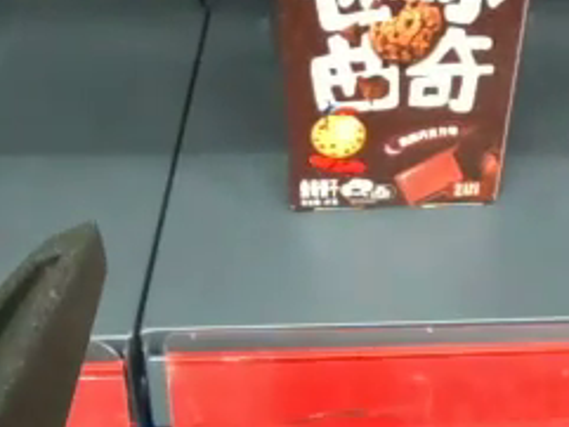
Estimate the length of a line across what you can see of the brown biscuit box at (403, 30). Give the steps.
Real size ≈ 7.8 cm
Edge pixels: (279, 30), (520, 30)
Apparent size = 520 - 279 = 241 px
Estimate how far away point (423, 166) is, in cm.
28.2
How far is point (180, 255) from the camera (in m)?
0.283
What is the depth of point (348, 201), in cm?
29.2
